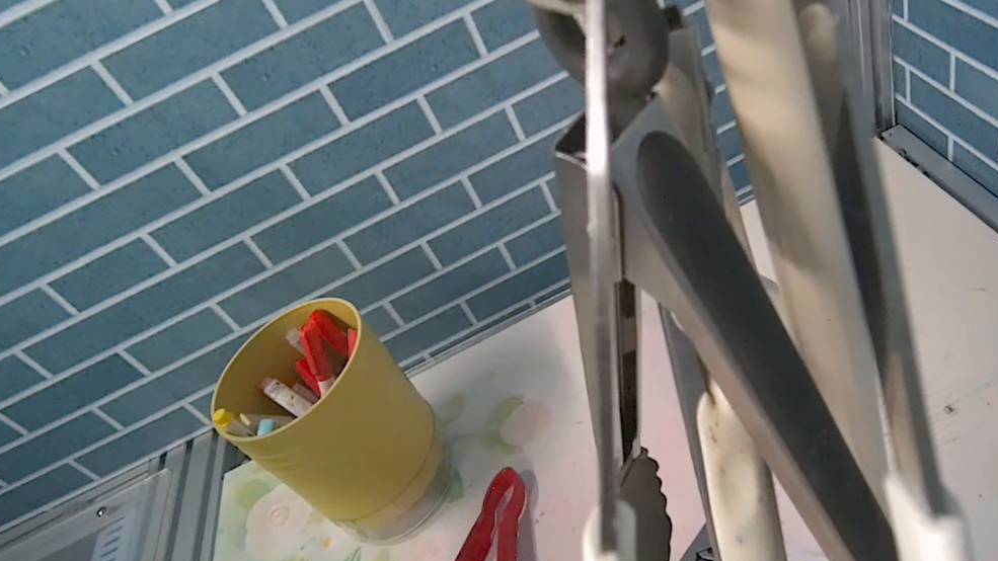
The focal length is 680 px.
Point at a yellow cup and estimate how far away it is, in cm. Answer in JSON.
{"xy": [355, 456], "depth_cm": 48.2}
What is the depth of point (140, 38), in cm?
49.2
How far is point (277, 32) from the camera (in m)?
0.516
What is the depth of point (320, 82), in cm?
54.5
